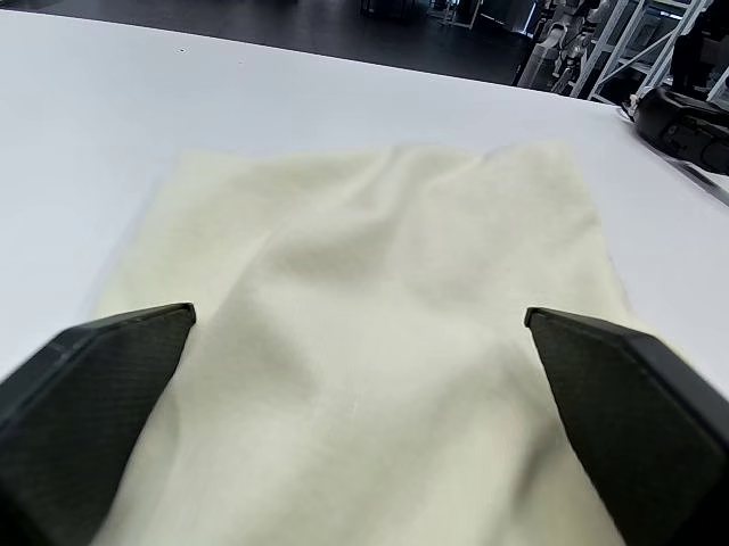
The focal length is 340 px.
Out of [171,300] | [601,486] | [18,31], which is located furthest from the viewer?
[18,31]

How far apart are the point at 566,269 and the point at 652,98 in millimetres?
336

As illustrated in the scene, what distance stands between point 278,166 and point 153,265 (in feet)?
0.22

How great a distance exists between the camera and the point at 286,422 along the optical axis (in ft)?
0.25

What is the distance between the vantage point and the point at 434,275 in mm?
120

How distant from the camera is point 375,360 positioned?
88 millimetres

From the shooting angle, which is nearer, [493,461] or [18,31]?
[493,461]

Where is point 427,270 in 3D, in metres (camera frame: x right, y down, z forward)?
(0.022, -0.007, 0.121)

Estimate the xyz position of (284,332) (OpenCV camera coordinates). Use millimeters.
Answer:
(-20, 10, 86)

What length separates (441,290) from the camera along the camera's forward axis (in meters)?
0.12

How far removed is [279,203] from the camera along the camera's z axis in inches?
5.38

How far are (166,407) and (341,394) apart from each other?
3.9cm

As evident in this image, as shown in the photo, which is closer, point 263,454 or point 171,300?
point 263,454

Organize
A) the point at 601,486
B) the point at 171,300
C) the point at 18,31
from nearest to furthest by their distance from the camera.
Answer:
the point at 601,486
the point at 171,300
the point at 18,31

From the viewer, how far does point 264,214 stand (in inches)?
5.18

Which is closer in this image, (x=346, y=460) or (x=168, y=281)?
(x=346, y=460)

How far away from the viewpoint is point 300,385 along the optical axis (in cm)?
8.1

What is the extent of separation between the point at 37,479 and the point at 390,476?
5.9 centimetres

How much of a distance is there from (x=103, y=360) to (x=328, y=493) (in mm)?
50

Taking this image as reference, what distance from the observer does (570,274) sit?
14.5 cm

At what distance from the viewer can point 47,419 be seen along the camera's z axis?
5.1cm

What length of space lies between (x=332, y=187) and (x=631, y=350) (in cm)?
11.9

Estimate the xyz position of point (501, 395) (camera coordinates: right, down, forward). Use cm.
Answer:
(3.6, 2.7, 9.1)
